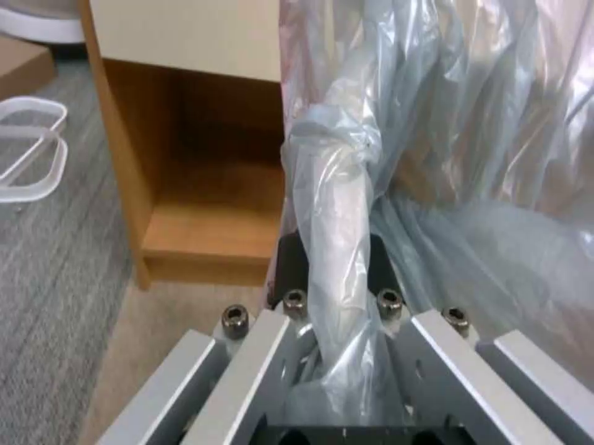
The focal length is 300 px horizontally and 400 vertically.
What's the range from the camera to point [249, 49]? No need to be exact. The distance between the lens and point [249, 49] is 29 cm.
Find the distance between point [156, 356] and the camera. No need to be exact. Seen from the camera, point [156, 356] lies at a depth of 41 cm.
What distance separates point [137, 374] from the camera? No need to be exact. Point [137, 374] lies at roughly 40 cm from the camera.
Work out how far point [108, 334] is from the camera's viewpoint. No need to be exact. The z-distance from the camera to point [108, 334] is 42 cm.
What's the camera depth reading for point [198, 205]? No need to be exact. Point [198, 205] is at a depth of 50 cm.
